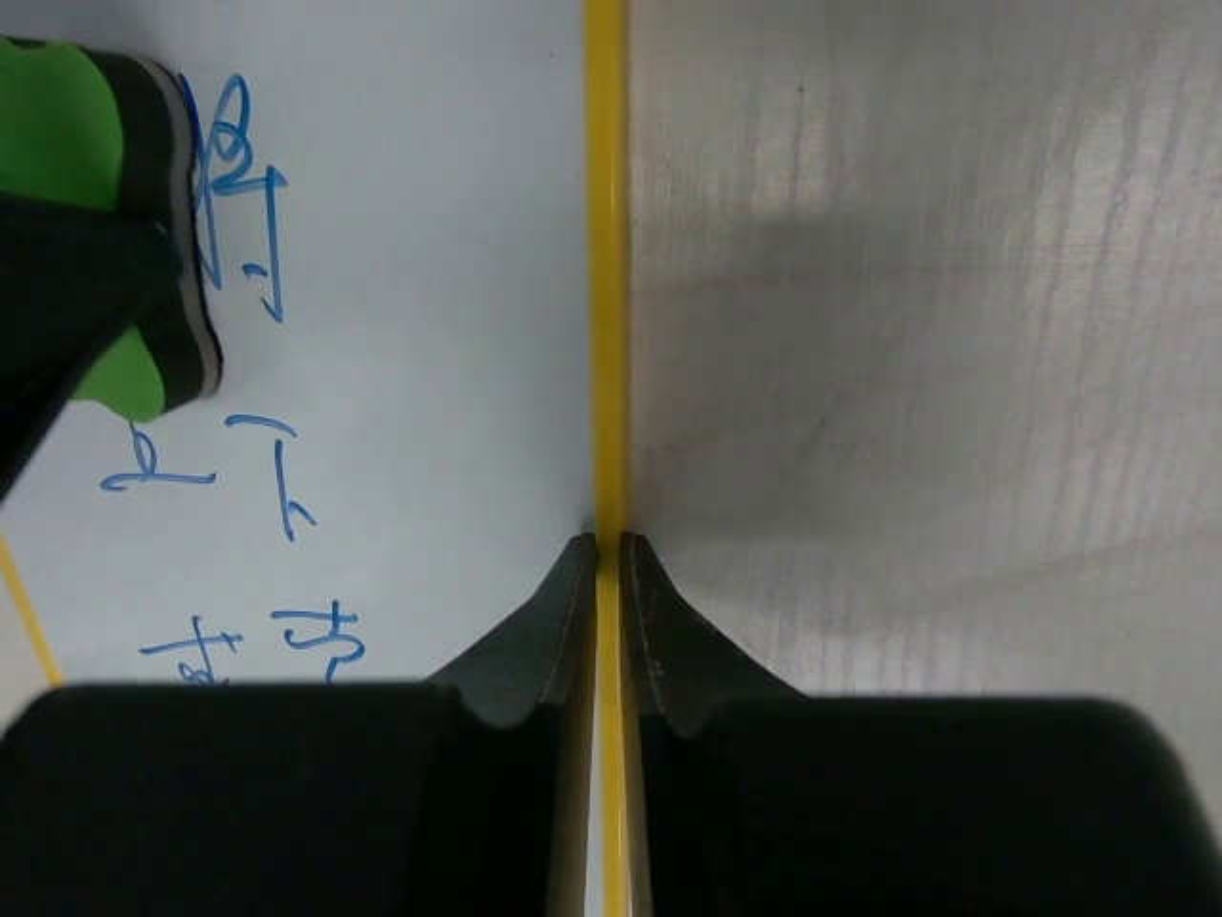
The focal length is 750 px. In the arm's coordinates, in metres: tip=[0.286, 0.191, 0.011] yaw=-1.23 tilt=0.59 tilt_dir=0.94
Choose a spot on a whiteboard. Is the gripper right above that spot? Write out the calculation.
Whiteboard: at (333, 520)
Where the gripper would land: (617, 542)
Gap right in the picture ≈ -0.074 m
Gap up in the picture ≈ -0.008 m (as if seen from straight overhead; perspective puts the point's pixel above the landing spot)
Picture right, in the arm's axes = (cos(yaw), sin(yaw)) = (cos(-1.23), sin(-1.23)) = (0.334, -0.942)
Picture up, in the arm's axes = (-sin(yaw), cos(yaw)) = (0.942, 0.334)
Move = gap right · picture right + gap up · picture up = -0.074 · (0.334, -0.942) + (-0.008) · (0.942, 0.334) = (-0.032, 0.067) m
Goal = tip + move = (0.286, 0.191) + (-0.032, 0.067) = (0.254, 0.258) m
Distance to move = √((-0.032)² + 0.067²) = 0.074 m
Lined up (within 0.02 m)? 0.074 ≥ 0.02, so no
